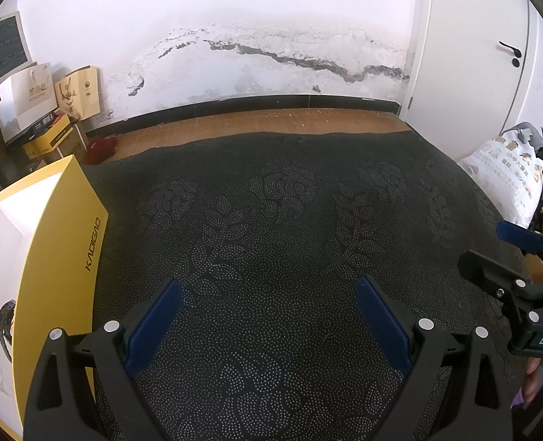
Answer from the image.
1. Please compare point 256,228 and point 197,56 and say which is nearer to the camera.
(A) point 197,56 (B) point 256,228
(B) point 256,228
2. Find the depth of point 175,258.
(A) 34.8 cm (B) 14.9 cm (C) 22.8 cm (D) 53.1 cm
(C) 22.8 cm
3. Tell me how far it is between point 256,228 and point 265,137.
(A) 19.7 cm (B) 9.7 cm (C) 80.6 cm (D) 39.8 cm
(A) 19.7 cm
